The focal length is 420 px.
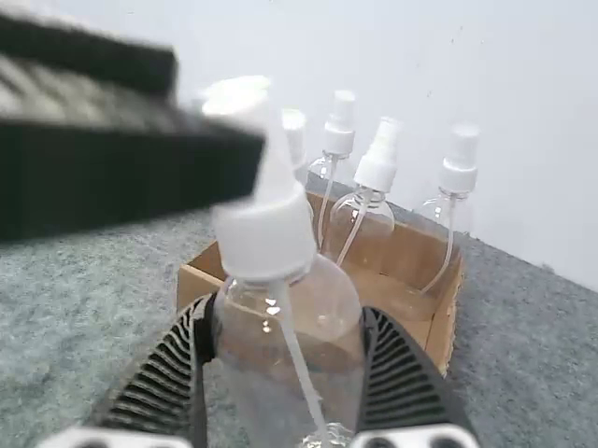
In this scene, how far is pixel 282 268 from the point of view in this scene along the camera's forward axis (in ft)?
0.340

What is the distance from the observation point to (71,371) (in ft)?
0.864

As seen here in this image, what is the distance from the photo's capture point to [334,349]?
113mm

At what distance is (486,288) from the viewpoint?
0.439m

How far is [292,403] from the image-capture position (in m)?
0.118

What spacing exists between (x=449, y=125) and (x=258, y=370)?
465 millimetres

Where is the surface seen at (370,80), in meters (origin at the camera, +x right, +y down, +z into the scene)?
(0.081, -0.184, 0.540)

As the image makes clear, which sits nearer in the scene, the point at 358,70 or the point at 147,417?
the point at 147,417

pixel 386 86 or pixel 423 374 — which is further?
pixel 386 86

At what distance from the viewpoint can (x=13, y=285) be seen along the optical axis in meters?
0.315

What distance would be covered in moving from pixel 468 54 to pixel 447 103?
0.186 ft

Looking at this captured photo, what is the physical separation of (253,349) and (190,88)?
0.679 meters

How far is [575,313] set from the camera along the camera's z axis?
17.42 inches

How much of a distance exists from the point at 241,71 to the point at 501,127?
0.380 m

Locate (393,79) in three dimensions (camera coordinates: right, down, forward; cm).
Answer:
(10.7, -17.9, 52.2)

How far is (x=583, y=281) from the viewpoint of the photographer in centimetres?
49.7

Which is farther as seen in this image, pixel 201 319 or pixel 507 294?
pixel 507 294

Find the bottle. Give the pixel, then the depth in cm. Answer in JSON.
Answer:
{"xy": [280, 290], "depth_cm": 10.7}
